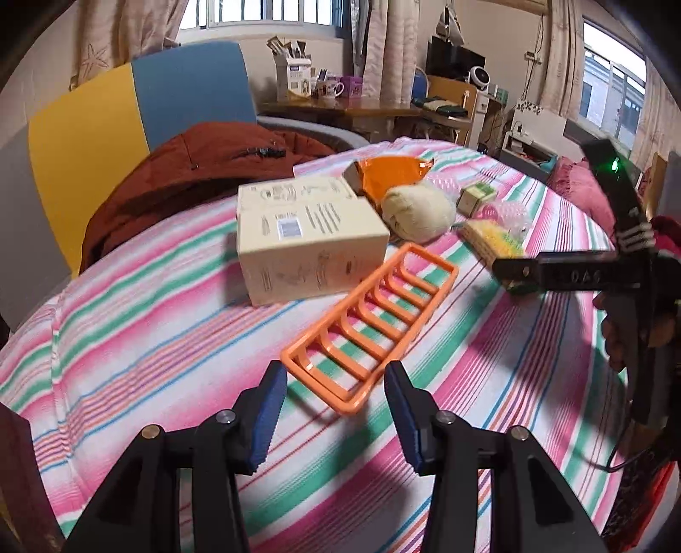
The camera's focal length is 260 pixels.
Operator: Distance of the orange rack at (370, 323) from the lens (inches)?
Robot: 6.8 in
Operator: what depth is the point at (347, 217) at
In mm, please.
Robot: 176 mm
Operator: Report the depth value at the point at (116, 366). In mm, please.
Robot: 137 mm
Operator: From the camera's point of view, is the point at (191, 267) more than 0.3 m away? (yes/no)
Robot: no
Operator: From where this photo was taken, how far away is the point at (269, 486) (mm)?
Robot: 103 mm
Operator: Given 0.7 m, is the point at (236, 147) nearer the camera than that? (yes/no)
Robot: yes
